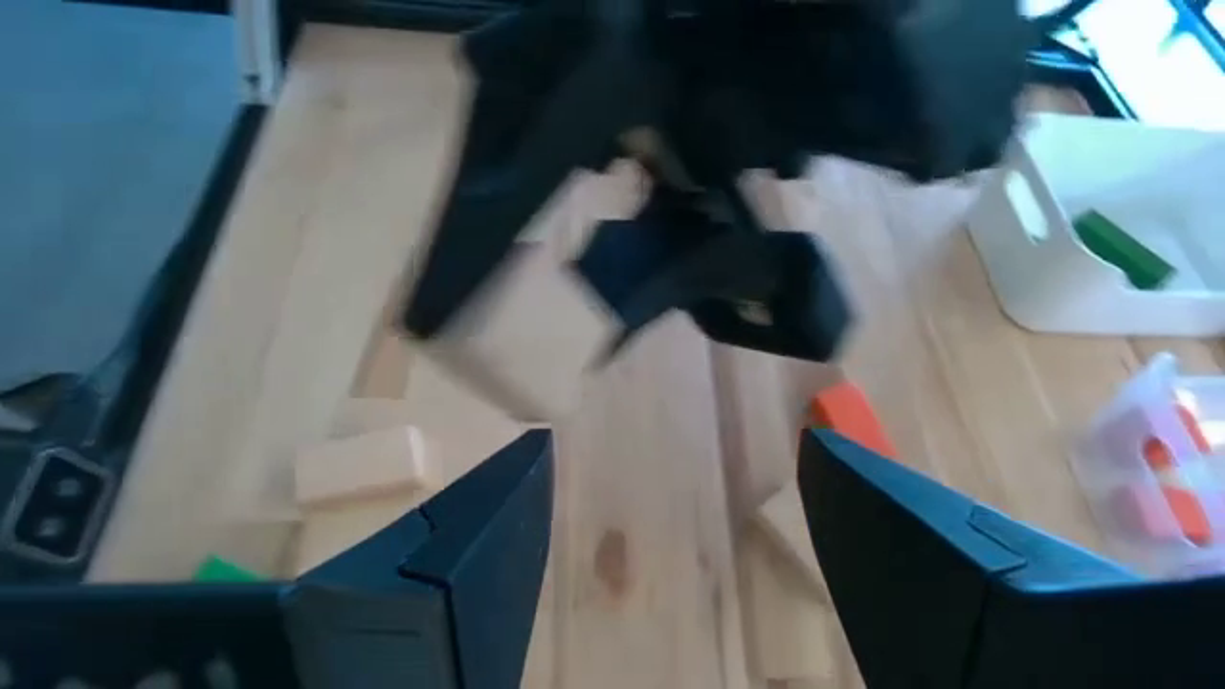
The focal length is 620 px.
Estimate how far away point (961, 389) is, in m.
0.41
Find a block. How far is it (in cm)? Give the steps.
Position in the image: (368, 466)
Endpoints: (296, 476), (426, 456)
Size in the image = sqrt((426 - 296)**2 + (476 - 456)**2) = 132 px
Actual size ~ 6.5 cm
Depth = focal length * actual size / size in the image = 620 * 6.5 / 132 = 30.5 cm
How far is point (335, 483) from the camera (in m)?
0.32
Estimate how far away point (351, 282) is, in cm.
39.2
